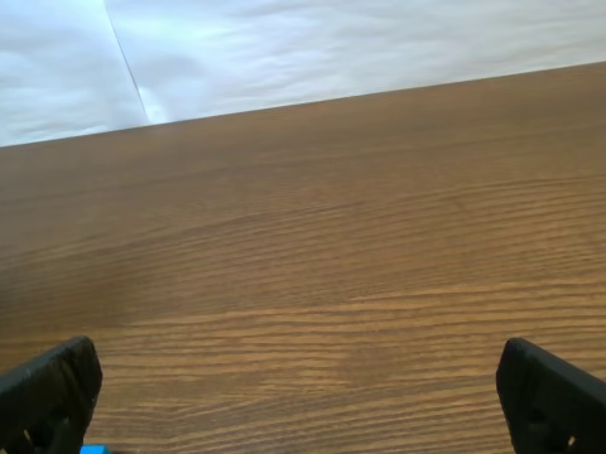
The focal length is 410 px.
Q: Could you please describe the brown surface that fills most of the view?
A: It is a brown surface with a visible wood grain, like a wooden tabletop.
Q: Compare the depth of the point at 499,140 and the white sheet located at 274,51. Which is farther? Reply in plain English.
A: I'd go with the white sheet located at 274,51.
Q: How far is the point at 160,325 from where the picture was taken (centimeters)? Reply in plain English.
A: Roughly 32.0 centimeters from the viewpoint.
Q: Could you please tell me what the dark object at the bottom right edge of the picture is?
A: A black gripper finger
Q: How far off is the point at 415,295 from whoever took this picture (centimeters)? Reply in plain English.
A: Roughly 31.3 centimeters from the viewpoint.
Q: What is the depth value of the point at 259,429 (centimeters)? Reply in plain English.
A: Around 24.5 centimeters.
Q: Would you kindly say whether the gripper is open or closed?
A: The gripper is open, with its two fingers spread well apart.
